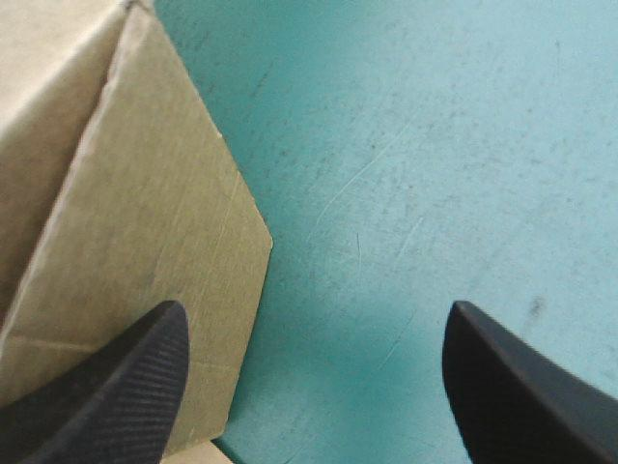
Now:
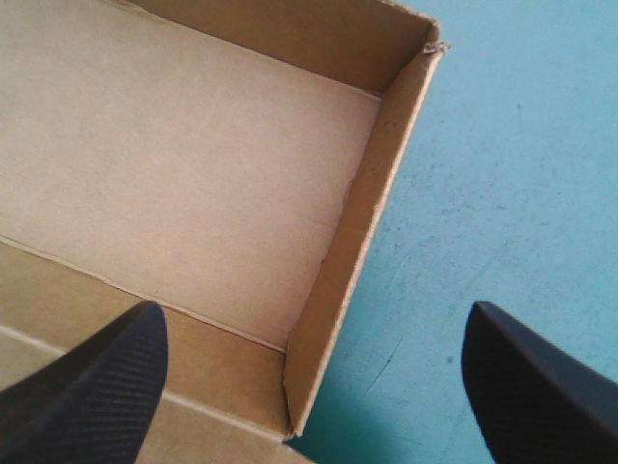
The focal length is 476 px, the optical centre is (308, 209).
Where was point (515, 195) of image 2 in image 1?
[553, 147]
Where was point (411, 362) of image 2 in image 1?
[425, 344]
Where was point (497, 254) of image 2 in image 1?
[532, 216]
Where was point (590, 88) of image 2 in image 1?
out of view
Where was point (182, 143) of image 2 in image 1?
hidden
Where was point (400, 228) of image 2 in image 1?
[412, 186]
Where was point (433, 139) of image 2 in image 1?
[452, 84]
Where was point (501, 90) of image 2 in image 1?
[535, 27]
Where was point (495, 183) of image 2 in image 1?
[529, 132]
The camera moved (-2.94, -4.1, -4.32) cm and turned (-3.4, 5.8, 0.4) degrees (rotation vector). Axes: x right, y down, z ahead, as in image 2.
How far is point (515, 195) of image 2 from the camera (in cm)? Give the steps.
Match in image 1: (553, 147)
Lens distortion: small
Without the rotation = (553, 147) rotated by (3.4, -5.8, -0.4) degrees = (496, 120)
Shift in y = 120 - 195 = -75 px
Pixels from centre = 120 - 209 = -89 px
Depth = (focal length * move down - pixels from centre * move ahead) / shift = (476 * (-4.1) - (-89) * (-4.32)) / (-75) = (-1951.6 - 384.48) / (-75) = -2336.08 / (-75) = 31.1 cm
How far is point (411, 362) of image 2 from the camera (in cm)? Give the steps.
Match in image 1: (425, 344)
Lens distortion: small
Without the rotation = (425, 344) rotated by (3.4, -5.8, -0.4) degrees = (374, 311)
Shift in y = 311 - 362 = -51 px
Pixels from centre = 311 - 209 = 102 px
Depth = (focal length * move down - pixels from centre * move ahead) / shift = (476 * (-4.1) - 102 * (-4.32)) / (-51) = (-1951.6 - (-440.64)) / (-51) = -1510.96 / (-51) = 29.6 cm
